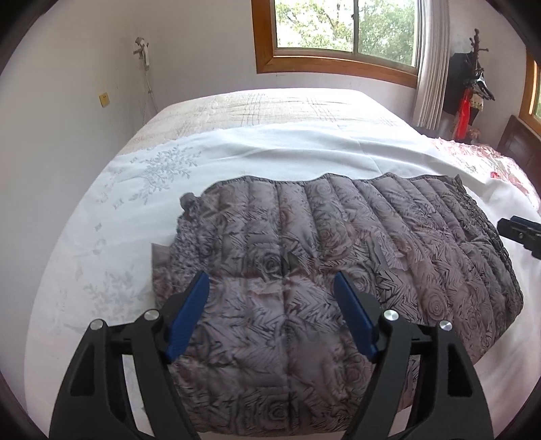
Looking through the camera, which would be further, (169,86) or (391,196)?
(169,86)

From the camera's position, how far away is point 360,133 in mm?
432

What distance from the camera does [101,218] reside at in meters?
0.300

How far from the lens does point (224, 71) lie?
1.172 m

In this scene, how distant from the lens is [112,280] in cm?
21.2

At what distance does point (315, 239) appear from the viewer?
18.7cm

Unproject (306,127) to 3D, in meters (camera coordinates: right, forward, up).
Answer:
(0.083, 0.458, 0.228)

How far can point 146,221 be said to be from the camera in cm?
28.3

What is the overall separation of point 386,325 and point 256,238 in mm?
149

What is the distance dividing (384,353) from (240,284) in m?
0.133

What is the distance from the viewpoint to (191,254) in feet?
0.625

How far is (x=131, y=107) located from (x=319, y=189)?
4.928 feet

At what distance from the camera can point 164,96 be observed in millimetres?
1206

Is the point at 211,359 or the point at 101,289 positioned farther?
the point at 101,289

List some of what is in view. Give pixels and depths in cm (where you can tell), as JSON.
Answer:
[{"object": "window", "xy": [342, 26]}, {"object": "grey quilted jacket", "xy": [338, 257], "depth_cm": 17.0}, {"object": "beige cover", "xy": [270, 105], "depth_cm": 60.8}]

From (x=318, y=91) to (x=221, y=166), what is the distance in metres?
0.639

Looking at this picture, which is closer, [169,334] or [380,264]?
[169,334]

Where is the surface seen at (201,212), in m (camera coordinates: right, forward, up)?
(-0.081, 0.230, 0.011)
